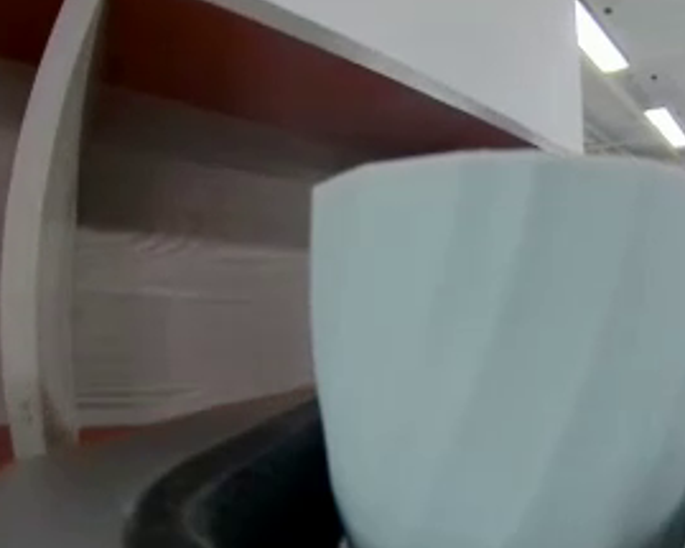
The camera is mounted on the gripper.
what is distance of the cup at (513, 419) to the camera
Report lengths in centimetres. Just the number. 5
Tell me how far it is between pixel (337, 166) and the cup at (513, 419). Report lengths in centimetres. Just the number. 29
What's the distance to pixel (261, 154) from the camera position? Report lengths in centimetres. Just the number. 29
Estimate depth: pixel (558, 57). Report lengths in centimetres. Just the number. 51
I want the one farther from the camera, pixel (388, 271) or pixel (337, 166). pixel (337, 166)
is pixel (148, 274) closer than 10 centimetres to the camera nope
